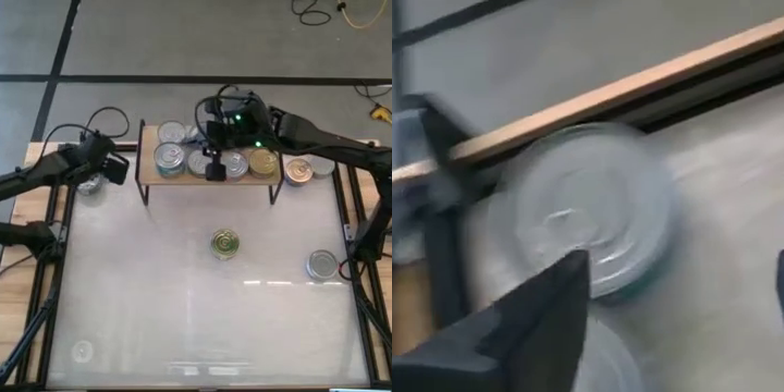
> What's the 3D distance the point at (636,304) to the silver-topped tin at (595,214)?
5.2 cm.
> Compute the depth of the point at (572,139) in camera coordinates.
22.0 cm.
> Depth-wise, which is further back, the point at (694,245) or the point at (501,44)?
The point at (501,44).
